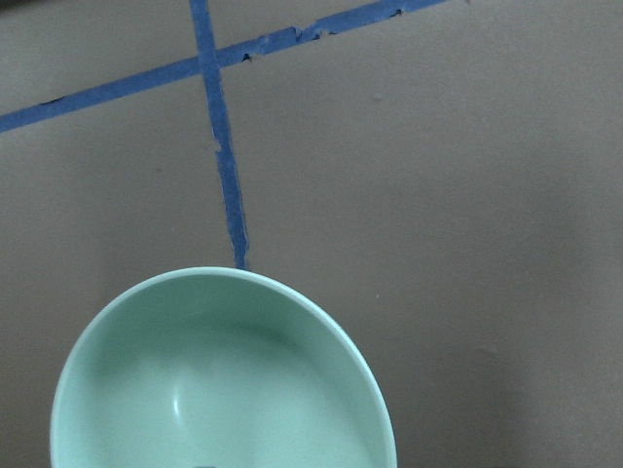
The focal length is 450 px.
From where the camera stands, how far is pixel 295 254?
0.719ft

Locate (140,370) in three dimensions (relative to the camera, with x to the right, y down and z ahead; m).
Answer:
(-0.077, 0.062, 0.202)

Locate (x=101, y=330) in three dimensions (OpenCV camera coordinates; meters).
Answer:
(-0.084, 0.039, 0.179)

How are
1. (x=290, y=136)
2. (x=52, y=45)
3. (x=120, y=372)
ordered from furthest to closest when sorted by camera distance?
(x=52, y=45) → (x=290, y=136) → (x=120, y=372)

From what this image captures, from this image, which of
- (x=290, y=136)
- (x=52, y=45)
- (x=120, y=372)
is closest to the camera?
(x=120, y=372)

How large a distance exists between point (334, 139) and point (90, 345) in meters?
0.139

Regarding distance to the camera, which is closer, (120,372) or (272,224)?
(120,372)

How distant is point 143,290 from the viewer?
17.7 cm

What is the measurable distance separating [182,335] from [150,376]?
0.91 inches

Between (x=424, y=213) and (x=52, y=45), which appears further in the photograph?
(x=52, y=45)

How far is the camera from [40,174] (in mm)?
252

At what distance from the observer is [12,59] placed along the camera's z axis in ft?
0.854

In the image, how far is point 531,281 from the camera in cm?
19.6

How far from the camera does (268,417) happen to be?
206mm

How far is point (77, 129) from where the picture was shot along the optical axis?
9.79 inches

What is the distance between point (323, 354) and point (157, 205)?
11.6cm

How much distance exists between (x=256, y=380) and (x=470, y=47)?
0.182 meters

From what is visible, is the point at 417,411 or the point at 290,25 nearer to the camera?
the point at 417,411

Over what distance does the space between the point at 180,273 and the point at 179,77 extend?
0.115 m

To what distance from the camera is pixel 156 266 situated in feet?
0.770

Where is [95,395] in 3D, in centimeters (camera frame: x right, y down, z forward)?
(-9.2, 6.9, 19.1)

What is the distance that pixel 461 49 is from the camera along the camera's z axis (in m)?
0.207

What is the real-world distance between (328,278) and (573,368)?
0.112 meters
